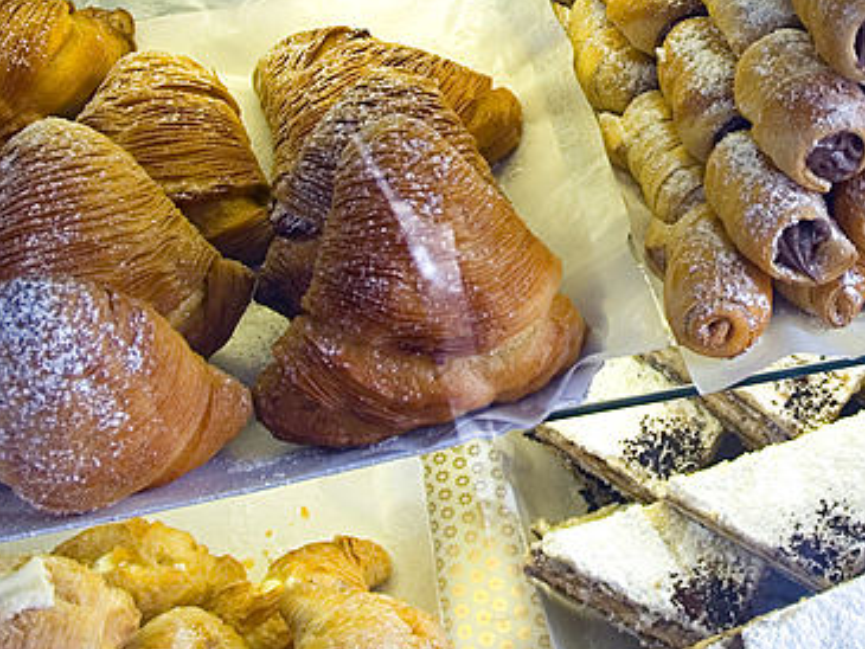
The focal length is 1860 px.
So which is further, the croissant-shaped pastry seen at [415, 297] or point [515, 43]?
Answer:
Ranking the croissant-shaped pastry seen at [415, 297] and point [515, 43] by depth, the farther comes out as point [515, 43].
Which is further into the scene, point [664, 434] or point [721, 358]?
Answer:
Of the two, point [664, 434] and point [721, 358], the farther is point [664, 434].
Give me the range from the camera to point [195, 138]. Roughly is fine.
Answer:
Point [195, 138] sits 647 mm from the camera.
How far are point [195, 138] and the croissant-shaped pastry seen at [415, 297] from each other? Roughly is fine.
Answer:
As the crow flies, point [195, 138] to the croissant-shaped pastry seen at [415, 297] is 123 mm.
